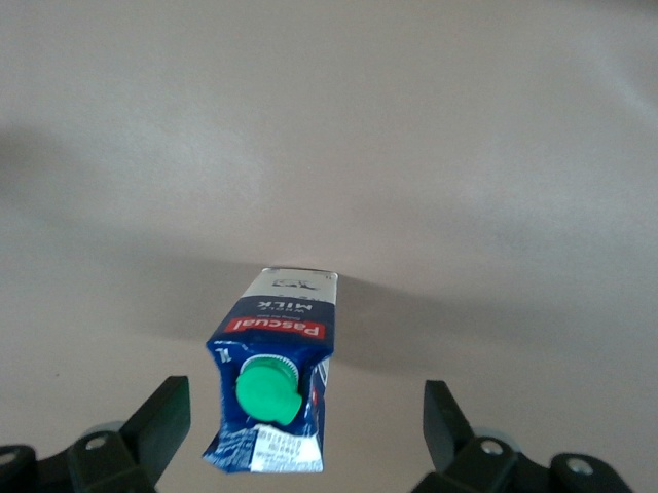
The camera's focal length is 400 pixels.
- Guess how far the milk at pixel (272, 370) is from the lens. Use centimetres. Format: JSON
- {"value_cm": 20.5}
- Which one is closer up, the spot at (487, 376) or the spot at (29, 448)? Format: JSON
- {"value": "spot at (29, 448)"}
- the spot at (24, 460) vs the spot at (248, 427), which is further away
Format: JSON
- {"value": "spot at (248, 427)"}
- From where this photo was taken, how far away is the spot at (262, 256) in centimetres? Format: JSON
- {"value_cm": 39.5}
- the depth at the spot at (477, 71) in centimetres? Format: JSON
- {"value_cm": 36.4}
- Tell me the distance between the camera and the spot at (297, 372). Use centimetres. Format: JSON
- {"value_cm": 21.2}
- Determine the distance from the spot at (487, 376) to the milk at pixel (272, 370). Use centimetres. Format: JSON
- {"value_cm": 29.2}
